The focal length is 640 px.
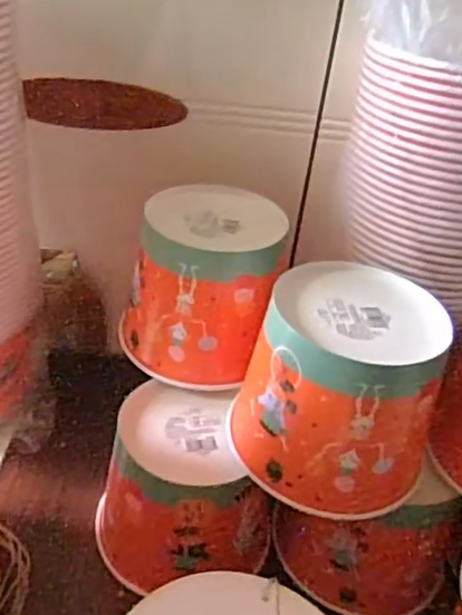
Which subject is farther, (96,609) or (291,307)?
(96,609)

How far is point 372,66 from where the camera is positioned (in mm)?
501

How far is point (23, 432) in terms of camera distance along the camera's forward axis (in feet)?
2.242

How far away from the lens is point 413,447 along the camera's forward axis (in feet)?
1.582

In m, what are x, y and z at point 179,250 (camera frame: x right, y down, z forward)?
(-0.043, -0.047, 0.526)

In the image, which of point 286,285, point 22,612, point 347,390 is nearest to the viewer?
point 347,390

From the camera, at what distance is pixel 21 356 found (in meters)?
0.663

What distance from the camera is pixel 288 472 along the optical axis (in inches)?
18.92

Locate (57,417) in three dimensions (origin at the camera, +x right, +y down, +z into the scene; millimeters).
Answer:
(-193, 122, 702)

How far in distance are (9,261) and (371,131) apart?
0.328 meters

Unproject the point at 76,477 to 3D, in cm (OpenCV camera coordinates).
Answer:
(-15.9, 17.4, 65.3)

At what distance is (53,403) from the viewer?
0.716m

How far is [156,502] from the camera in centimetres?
50.9

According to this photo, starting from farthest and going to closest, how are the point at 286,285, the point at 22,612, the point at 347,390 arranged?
1. the point at 22,612
2. the point at 286,285
3. the point at 347,390

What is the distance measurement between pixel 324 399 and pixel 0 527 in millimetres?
342

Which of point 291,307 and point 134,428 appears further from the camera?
point 134,428

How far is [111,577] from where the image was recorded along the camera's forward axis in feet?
1.877

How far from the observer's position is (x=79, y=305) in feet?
2.387

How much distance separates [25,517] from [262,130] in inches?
18.15

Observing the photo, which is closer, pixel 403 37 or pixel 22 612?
pixel 403 37

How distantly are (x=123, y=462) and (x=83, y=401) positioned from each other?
208mm

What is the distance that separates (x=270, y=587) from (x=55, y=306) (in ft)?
1.300

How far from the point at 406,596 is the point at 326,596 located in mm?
71
